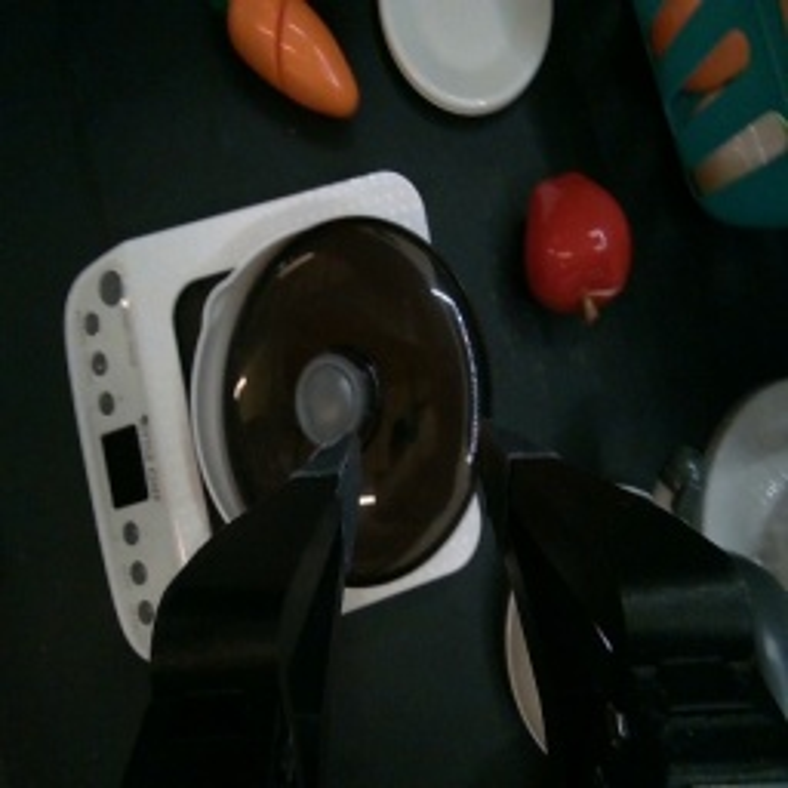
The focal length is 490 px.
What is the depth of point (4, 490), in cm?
23.9
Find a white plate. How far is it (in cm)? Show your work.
Position in the image: (460, 56)
Edge pixels: (395, 56), (543, 56)
Size in pixels = 543 - 395 = 148 px
Actual size ≈ 8.8 cm
Depth = focal length * actual size / size in pixels = 490 * 8.8 / 148 = 29.1 cm
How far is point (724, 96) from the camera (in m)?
0.25
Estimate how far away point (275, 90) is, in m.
0.27
